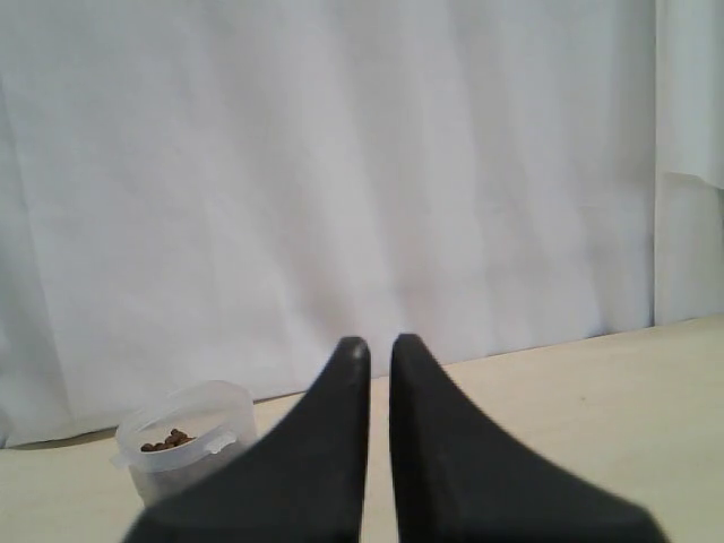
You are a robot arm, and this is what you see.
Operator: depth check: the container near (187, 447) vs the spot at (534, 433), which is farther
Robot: The spot at (534, 433)
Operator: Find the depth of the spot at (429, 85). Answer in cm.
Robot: 66.6 centimeters
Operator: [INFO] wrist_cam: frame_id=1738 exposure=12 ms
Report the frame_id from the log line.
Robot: 1738
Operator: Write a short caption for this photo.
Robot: Gripper near a tub of brown pieces
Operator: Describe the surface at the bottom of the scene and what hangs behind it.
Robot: Pale wood-like surface, white curtain behind
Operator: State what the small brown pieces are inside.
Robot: A translucent plastic container
